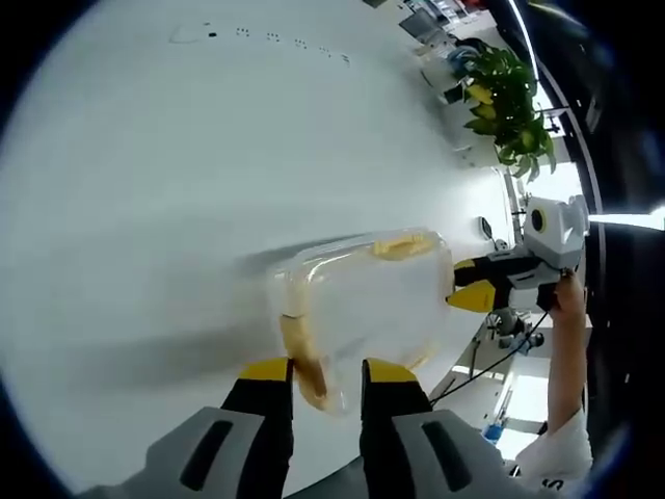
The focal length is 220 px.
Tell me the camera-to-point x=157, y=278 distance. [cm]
About 12.0 cm.

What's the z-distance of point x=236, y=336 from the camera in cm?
Its depth is about 15.3 cm.

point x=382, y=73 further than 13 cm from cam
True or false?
true

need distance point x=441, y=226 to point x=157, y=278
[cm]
Best guess: 40.1 cm.

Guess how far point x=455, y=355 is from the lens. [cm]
Maybe 39.6 cm.

